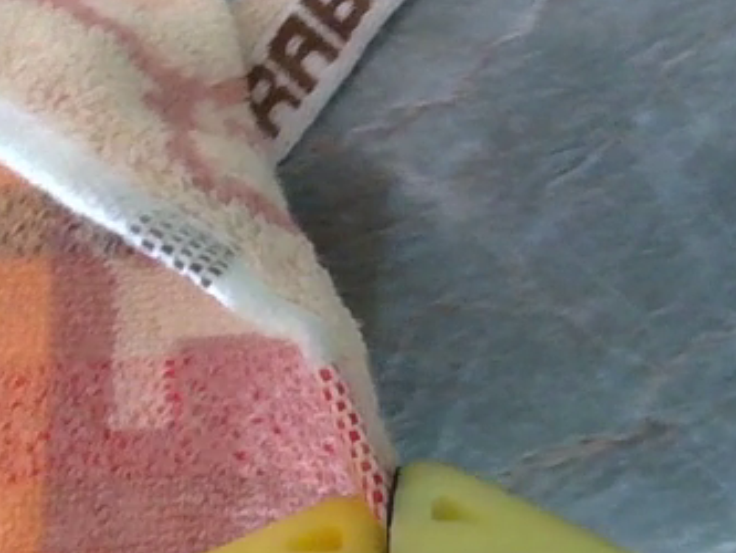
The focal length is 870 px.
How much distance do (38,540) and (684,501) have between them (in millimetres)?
89

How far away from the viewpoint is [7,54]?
0.102 m

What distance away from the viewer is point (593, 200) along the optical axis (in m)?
0.119

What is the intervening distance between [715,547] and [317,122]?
0.082m

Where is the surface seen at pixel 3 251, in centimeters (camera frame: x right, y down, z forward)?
(-5.0, -0.4, 11.9)

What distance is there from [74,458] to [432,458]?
0.050 meters

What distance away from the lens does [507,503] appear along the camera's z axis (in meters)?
0.086

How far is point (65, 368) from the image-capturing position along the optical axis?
0.395 ft

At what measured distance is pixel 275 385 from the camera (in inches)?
4.67

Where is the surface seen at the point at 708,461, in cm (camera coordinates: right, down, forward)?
(4.7, 2.5, 12.2)

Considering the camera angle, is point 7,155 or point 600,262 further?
point 600,262

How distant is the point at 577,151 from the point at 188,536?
0.245ft

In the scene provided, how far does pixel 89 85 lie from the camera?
100 millimetres

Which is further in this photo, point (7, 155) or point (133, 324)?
point (133, 324)

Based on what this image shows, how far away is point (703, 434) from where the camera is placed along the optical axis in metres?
0.122

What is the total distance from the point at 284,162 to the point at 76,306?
0.115 ft

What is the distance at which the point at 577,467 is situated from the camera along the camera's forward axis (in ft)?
0.415

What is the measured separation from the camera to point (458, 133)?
12.1cm

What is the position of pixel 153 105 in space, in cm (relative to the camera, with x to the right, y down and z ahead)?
(-2.5, -2.0, 10.2)

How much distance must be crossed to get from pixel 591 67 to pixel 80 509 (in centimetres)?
9.2

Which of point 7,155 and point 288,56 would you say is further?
point 288,56
